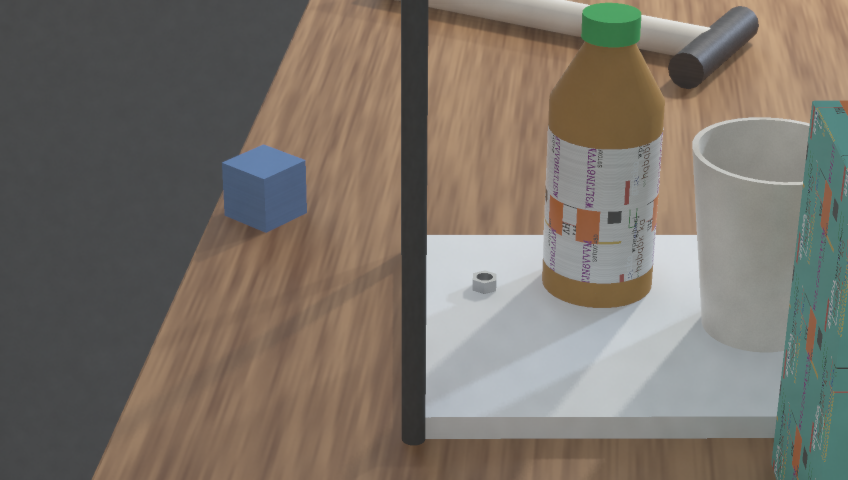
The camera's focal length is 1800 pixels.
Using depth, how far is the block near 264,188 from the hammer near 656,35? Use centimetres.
38.6
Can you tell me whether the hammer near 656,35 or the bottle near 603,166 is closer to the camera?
bottle
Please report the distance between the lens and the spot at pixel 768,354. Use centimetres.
91.5
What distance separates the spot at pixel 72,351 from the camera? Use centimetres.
227.5
